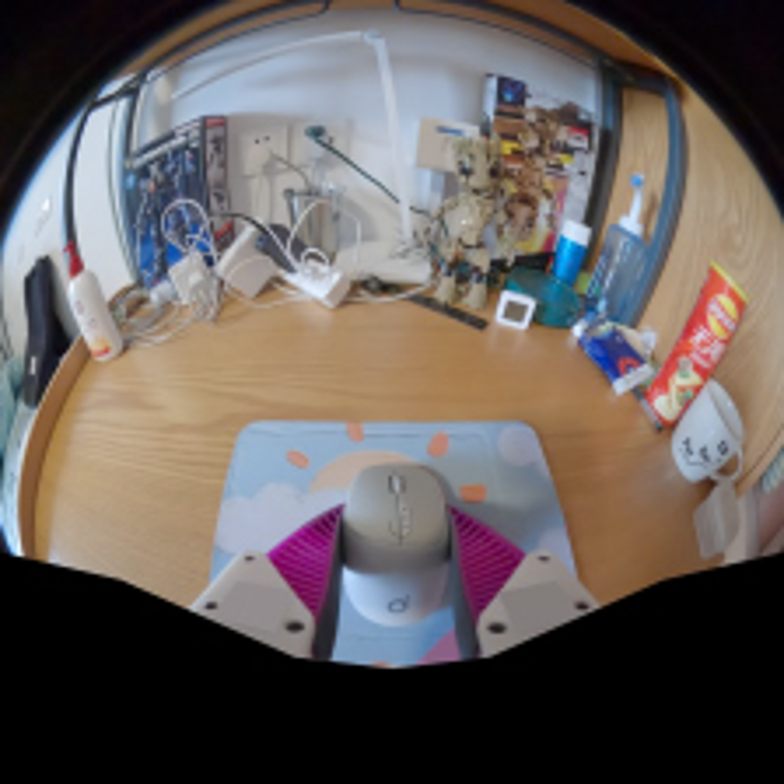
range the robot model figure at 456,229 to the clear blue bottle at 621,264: 26.3 centimetres.
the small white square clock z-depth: 35.2 centimetres.
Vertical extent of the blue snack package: 3.2 centimetres.
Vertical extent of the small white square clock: 4.3 centimetres.
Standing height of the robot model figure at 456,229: 21.5 centimetres.
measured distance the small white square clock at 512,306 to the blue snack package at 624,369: 16.7 centimetres.
